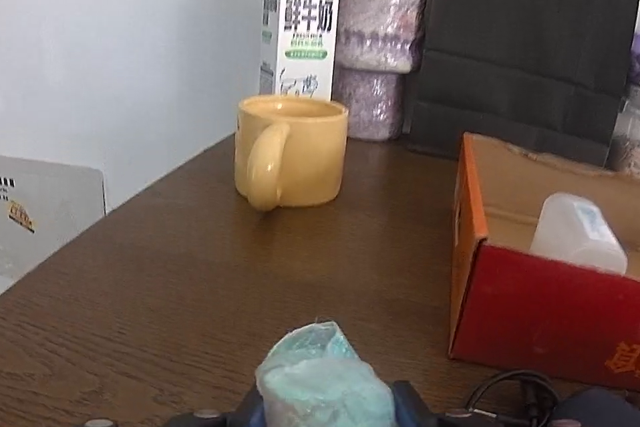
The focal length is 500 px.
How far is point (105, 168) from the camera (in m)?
0.86
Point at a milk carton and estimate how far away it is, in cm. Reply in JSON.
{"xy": [300, 23], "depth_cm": 51.3}
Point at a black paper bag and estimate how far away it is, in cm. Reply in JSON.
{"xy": [528, 37], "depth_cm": 51.5}
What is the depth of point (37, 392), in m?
0.20
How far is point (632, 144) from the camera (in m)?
0.53
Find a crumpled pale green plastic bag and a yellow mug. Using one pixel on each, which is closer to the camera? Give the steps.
Crumpled pale green plastic bag: at (323, 417), depth ≈ 11.9 cm
Yellow mug: at (290, 151), depth ≈ 38.3 cm
Compare the depths: 11.9 < 38.3
Closer to the camera: crumpled pale green plastic bag
